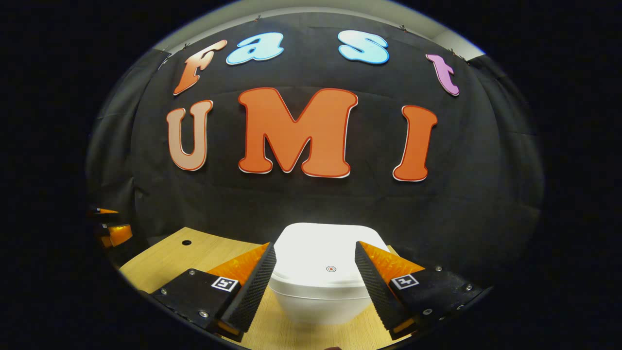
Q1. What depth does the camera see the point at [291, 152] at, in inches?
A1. 15.8 in from the camera.

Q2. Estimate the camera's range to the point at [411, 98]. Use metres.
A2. Looks like 0.349 m.

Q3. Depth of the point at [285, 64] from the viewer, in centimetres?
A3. It's about 32.7 cm away.

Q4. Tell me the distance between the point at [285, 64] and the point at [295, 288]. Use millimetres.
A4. That's roughly 568 mm.

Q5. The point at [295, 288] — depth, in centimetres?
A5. I'd estimate 16.1 cm.

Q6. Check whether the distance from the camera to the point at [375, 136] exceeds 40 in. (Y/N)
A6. N

